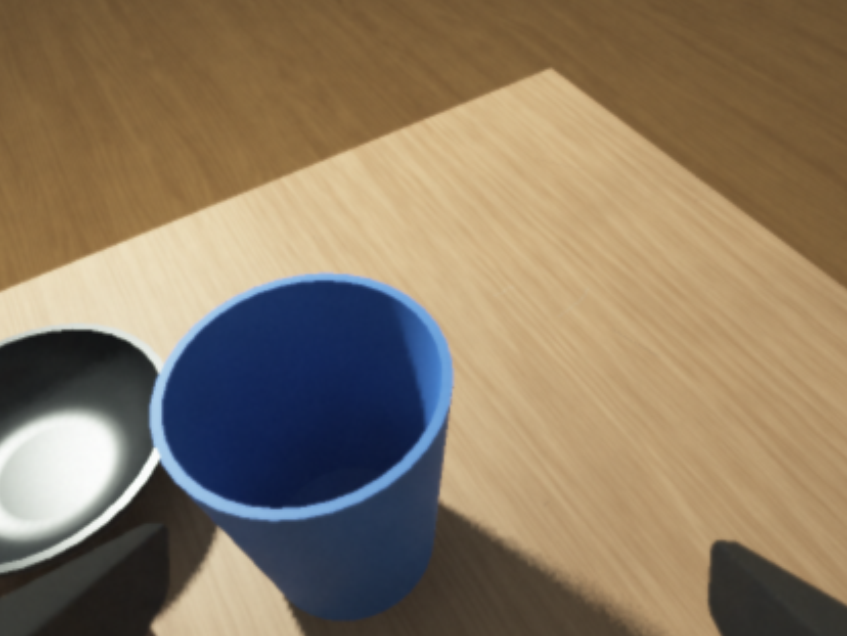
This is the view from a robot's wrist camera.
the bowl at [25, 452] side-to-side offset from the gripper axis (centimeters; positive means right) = -16.3
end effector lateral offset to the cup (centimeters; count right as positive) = -4.5
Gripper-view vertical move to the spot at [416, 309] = up
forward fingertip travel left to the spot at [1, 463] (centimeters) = 18.4
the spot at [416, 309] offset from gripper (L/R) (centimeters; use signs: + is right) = -0.7
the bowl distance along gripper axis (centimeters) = 18.7
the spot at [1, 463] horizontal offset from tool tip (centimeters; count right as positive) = -17.1
